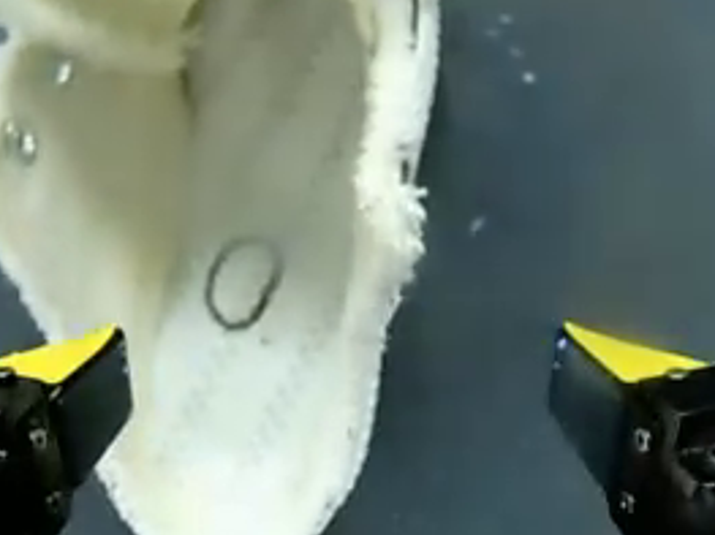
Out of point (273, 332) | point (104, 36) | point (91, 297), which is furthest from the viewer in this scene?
point (273, 332)

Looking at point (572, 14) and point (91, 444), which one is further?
point (572, 14)

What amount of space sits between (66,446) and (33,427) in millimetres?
12

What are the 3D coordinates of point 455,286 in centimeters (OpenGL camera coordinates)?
(3.3, -0.7, -19.6)

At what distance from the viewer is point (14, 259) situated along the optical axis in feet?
0.357

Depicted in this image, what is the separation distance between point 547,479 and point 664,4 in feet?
0.646

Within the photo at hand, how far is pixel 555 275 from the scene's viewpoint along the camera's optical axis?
19.7 cm

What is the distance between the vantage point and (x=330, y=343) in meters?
0.181

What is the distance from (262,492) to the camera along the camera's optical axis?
0.159m

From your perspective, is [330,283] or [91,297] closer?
[91,297]

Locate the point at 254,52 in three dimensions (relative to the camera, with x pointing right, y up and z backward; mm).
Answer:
(-36, 73, -186)

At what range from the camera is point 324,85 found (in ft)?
0.609

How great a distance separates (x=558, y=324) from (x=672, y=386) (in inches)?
4.72

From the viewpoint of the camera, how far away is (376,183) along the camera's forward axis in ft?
0.310

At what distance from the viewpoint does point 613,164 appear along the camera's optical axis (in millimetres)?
199

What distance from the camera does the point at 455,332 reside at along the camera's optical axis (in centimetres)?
19.6

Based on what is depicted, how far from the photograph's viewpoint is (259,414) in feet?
0.560

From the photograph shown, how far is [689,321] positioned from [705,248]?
0.097ft

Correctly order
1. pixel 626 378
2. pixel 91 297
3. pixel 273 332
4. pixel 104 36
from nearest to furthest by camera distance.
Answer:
pixel 626 378
pixel 104 36
pixel 91 297
pixel 273 332

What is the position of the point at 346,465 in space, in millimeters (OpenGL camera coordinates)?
(-3, -53, -145)

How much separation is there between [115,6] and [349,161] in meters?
0.093

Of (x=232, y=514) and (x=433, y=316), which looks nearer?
(x=232, y=514)

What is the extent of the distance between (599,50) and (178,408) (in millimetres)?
198
